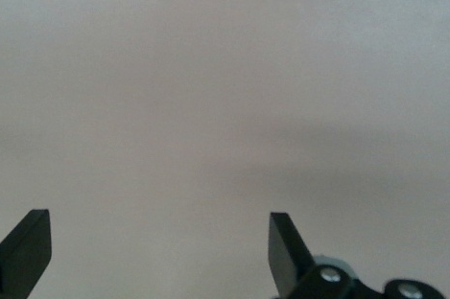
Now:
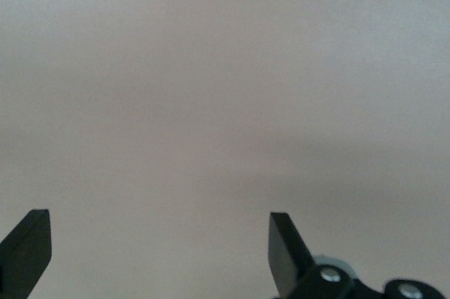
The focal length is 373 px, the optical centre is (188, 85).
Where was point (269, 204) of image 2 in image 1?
[269, 193]
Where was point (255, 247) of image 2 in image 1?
[254, 236]
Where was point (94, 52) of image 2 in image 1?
[86, 40]
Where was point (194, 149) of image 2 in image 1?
[190, 138]
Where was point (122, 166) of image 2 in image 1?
[117, 156]
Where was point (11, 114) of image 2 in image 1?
[4, 105]
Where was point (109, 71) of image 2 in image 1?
[102, 59]
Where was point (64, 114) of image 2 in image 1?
[57, 104]
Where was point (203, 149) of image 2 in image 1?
[200, 137]
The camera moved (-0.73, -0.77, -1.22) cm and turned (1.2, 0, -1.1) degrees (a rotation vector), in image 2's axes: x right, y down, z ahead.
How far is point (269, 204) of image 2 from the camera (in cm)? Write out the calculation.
In image 1: (269, 193)
Lens distortion: small
With the camera's turn undone = (269, 193) rotated by (-1.2, 0, 1.1) degrees = (267, 203)
Disparity in x = 267 - 269 = -2 px, too small to triangulate
Estimated depth ≈ 60.3 cm
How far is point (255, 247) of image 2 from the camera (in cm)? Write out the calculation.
In image 1: (254, 236)
Lens distortion: small
With the camera's turn undone = (254, 236) rotated by (-1.2, 0, 1.1) degrees = (252, 246)
Disparity in x = 252 - 255 = -3 px, too small to triangulate
Estimated depth ≈ 61.2 cm
